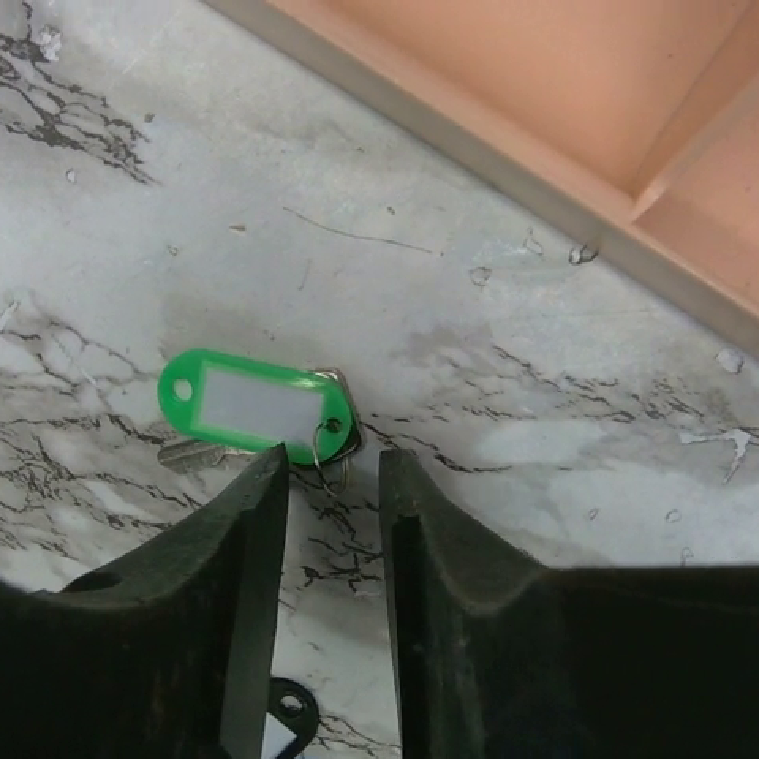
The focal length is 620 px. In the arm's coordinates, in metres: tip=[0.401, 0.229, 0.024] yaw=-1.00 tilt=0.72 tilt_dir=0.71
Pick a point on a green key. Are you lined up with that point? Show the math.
Green key: at (256, 408)
Going straight down, the gripper lands at: (335, 454)
Offset right in the image: about -0.019 m
Offset up in the image: about 0.011 m
Image right, in the arm's axes = (cos(yaw), sin(yaw)) = (cos(-1.00), sin(-1.00)) = (0.540, -0.841)
Image up, in the arm's axes = (-sin(yaw), cos(yaw)) = (0.841, 0.540)
Move = offset right * image right + offset up * image up = -0.019 * (0.540, -0.841) + 0.011 * (0.841, 0.540) = (-0.001, 0.022) m
Goal = tip + move = (0.401, 0.229) + (-0.001, 0.022) = (0.400, 0.251) m
Distance to move = sqrt((-0.001)^2 + 0.022^2) = 0.022 m
Lined up (within 0.02 m)? 0.022 >= 0.02, so no
